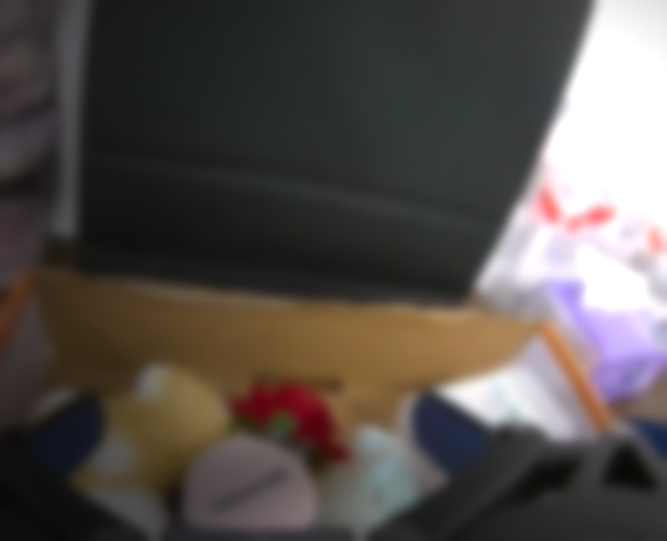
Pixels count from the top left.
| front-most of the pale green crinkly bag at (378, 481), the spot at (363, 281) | the pale green crinkly bag at (378, 481) |
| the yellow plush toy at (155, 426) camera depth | 188mm |
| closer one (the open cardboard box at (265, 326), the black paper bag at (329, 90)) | the black paper bag |
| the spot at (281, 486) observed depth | 187mm |
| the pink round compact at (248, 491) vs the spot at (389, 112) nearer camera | the pink round compact at (248, 491) |
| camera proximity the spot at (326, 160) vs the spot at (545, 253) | the spot at (326, 160) |
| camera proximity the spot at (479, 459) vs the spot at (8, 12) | the spot at (479, 459) |
